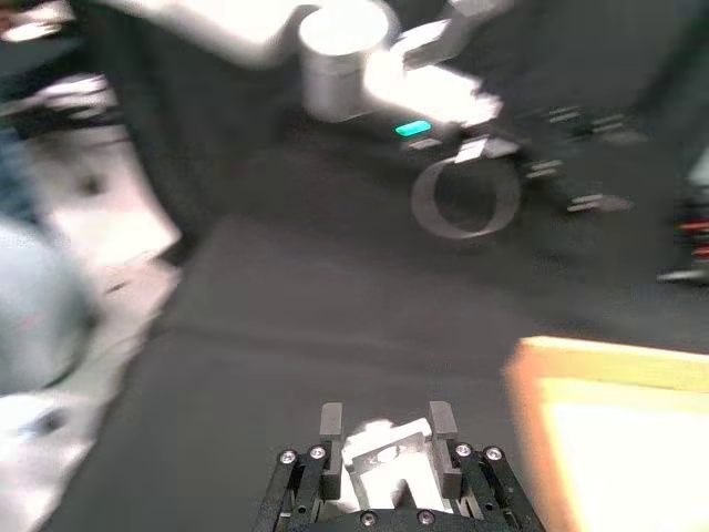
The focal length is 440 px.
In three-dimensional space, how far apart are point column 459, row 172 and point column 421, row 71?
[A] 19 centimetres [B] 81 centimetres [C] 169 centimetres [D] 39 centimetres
A
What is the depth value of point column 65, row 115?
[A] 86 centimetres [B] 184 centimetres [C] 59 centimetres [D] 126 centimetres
B
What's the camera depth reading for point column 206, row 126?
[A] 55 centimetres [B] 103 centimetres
B
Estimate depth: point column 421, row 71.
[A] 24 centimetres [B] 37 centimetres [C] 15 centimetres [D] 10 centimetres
B
